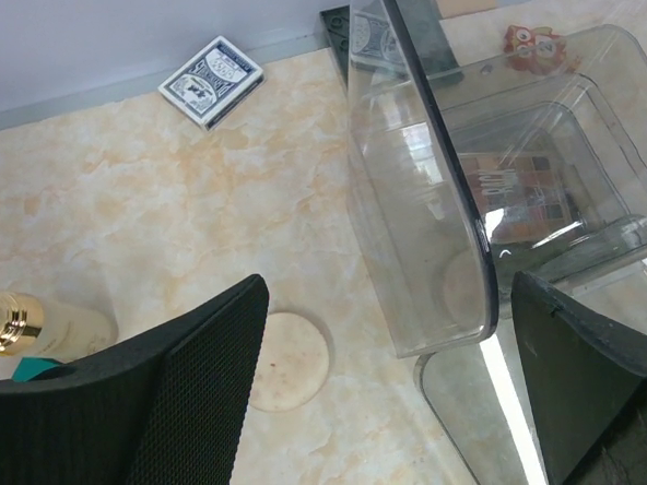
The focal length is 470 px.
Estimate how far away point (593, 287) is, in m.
0.481
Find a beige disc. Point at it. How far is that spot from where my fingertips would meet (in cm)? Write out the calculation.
Where the fingertips would meet: at (389, 284), depth ≈ 14.9 cm
Beige disc: at (293, 365), depth ≈ 42.1 cm
Forward = object depth - fingertip depth = 42.1 - 14.9 = 27.2 cm
Right of the fingertips ≈ -8.6 cm
Down from the fingertips ≈ 10.8 cm
Distance = √(forward² + right² + down²) = √(27.2² + (-8.6)² + 10.8²) = 30.5 cm
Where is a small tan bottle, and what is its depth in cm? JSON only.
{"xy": [6, 323], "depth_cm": 29.5}
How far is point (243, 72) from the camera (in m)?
0.497
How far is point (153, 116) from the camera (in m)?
0.493
